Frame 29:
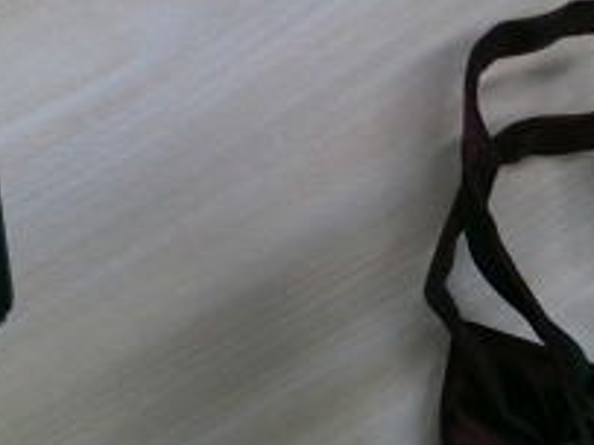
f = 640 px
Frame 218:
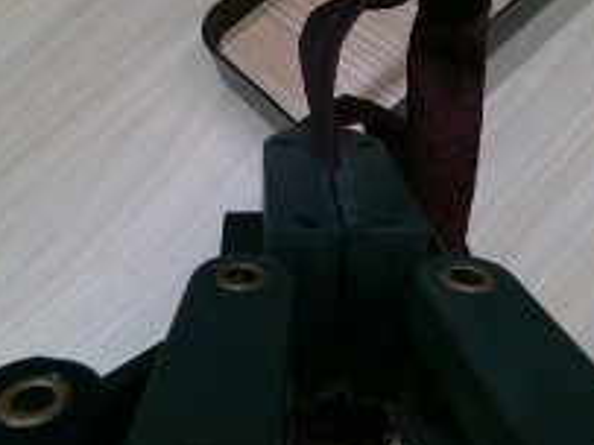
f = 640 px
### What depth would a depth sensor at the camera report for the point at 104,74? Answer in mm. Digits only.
318

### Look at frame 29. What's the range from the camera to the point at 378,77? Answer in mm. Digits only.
161

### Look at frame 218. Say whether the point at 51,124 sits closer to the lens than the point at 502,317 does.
nope

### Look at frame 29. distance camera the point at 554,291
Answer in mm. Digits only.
156

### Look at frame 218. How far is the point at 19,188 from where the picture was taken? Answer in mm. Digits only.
299

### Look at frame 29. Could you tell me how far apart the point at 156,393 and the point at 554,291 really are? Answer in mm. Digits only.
97

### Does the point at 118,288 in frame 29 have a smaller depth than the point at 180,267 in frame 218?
yep

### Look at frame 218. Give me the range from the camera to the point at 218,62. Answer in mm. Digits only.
289

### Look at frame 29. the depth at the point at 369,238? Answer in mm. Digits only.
155

